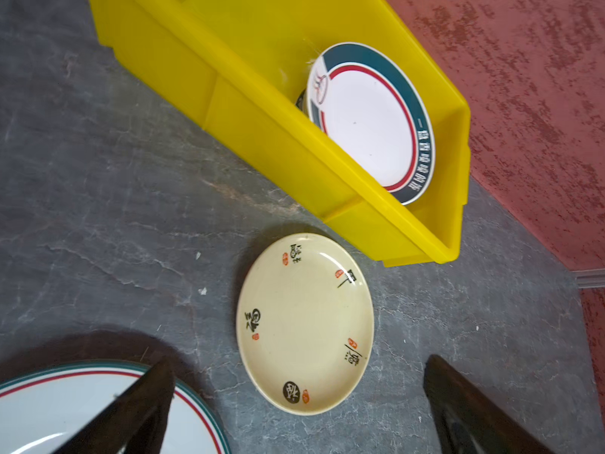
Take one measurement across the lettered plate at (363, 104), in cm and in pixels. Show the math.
Physical span ≈ 18.0 cm
Opposite edges: (317, 58), (433, 166)
Span in pixels = √((433 - 317)² + (166 - 58)²) = 158 px
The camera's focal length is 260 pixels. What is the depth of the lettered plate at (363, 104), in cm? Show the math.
Depth = focal length × physical span / span in pixels = 260 × 18.0 / 158 = 29.6 cm
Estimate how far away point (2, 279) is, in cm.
16.1
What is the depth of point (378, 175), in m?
0.287
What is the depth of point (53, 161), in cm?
18.9
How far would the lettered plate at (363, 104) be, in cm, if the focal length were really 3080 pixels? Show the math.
Depth = focal length × physical span / span in pixels = 3080 × 18.0 / 158 = 350.9 cm
